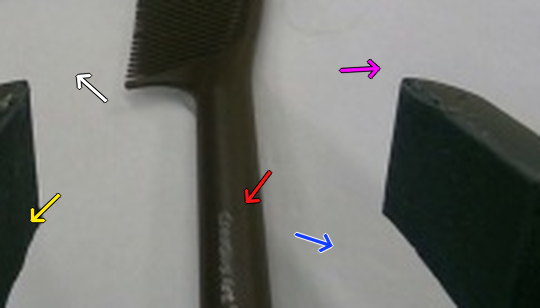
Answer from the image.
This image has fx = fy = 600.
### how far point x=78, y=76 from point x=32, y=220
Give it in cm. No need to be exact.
My estimate is 13 cm.

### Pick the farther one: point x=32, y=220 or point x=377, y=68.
That would be point x=377, y=68.

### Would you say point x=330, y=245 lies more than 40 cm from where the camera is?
Nope

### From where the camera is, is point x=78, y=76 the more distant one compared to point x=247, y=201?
Yep

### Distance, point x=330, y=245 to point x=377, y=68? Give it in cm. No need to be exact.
I get 6 cm.

